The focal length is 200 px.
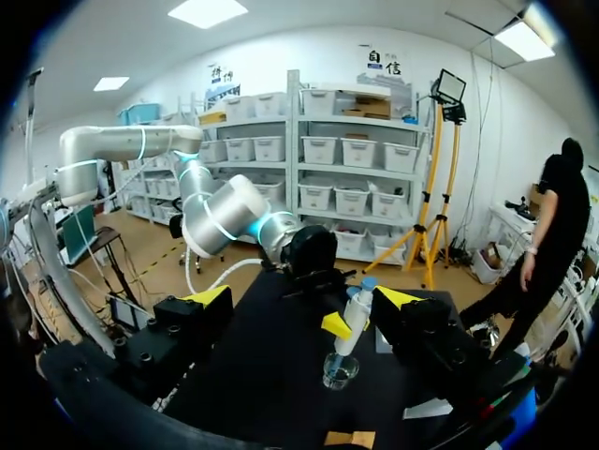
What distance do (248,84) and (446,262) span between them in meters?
3.086

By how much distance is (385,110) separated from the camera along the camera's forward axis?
145.1cm

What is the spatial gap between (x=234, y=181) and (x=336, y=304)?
433 millimetres

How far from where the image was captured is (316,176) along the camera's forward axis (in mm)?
2006

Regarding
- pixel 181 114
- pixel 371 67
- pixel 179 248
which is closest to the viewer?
pixel 371 67

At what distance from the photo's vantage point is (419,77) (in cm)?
141.6

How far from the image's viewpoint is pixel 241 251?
209.9cm

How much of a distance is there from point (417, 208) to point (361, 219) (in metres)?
0.688

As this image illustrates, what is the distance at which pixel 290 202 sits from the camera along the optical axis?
1.818m

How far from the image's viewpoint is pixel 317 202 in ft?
5.715

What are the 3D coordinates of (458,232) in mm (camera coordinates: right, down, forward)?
(1866, 159, 1845)

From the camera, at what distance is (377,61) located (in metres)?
1.483

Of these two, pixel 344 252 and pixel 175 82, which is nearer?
pixel 344 252

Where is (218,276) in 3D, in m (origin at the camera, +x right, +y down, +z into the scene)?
(-0.807, 0.543, 1.706)

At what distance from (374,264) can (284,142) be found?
1.386 meters

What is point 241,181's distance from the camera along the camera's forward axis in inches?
13.99

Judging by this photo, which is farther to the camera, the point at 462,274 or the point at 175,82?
the point at 175,82

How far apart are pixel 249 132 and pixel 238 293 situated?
171.8 cm

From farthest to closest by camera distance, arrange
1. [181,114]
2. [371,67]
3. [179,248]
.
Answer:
[179,248] → [181,114] → [371,67]

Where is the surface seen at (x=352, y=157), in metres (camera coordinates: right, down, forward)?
(0.398, -0.495, 1.524)

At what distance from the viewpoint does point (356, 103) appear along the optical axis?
155.2 cm

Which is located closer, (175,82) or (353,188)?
(353,188)

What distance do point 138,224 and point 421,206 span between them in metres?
4.106
